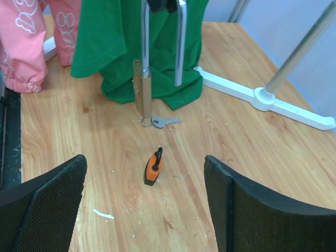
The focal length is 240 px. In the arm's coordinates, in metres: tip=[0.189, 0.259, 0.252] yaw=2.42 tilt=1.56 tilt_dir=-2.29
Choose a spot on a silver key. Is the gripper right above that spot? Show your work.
Silver key: at (162, 122)
Spot straight below the gripper: (107, 250)
Error right in the image: about 0.078 m
Error up in the image: about 0.246 m
Image right, in the arm's axes = (cos(yaw), sin(yaw)) = (cos(2.42), sin(2.42)) = (-0.751, 0.661)
Image up, in the arm's axes = (-sin(yaw), cos(yaw)) = (-0.661, -0.751)
Move = error right * image right + error up * image up = 0.078 * (-0.751, 0.661) + 0.246 * (-0.661, -0.751) = (-0.221, -0.133) m
Target = tip + move = (0.189, 0.259) + (-0.221, -0.133) = (-0.032, 0.126) m
Distance to move = sqrt((-0.221)^2 + (-0.133)^2) = 0.258 m
Lined up (within 0.02 m)? 0.258 >= 0.02, so no
